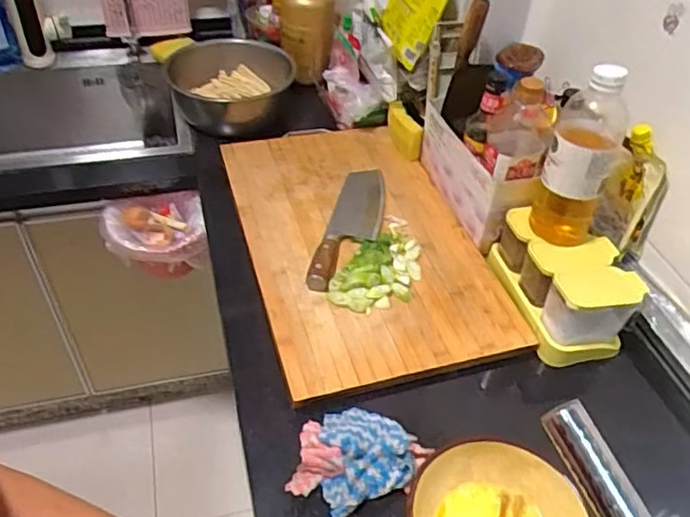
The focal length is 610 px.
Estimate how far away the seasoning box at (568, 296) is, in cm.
82.8
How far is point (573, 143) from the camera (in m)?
0.74
